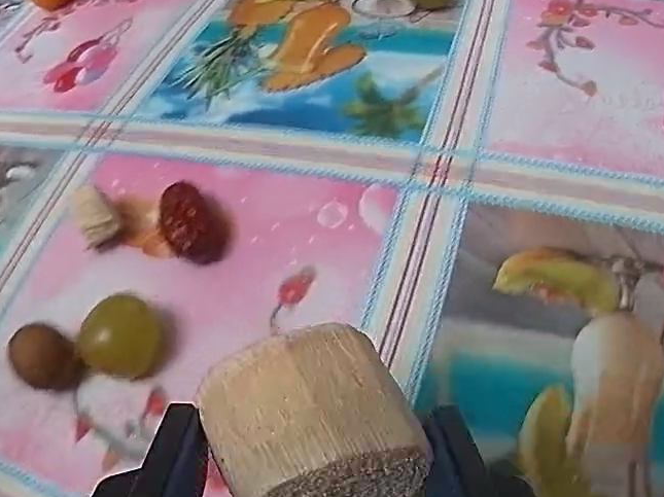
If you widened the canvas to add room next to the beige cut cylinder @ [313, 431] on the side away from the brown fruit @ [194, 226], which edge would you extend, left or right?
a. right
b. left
a
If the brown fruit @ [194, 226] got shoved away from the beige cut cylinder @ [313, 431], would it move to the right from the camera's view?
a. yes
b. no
b
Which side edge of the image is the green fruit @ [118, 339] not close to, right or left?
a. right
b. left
a
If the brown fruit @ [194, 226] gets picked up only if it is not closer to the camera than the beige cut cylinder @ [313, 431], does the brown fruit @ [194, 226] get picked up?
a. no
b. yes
b
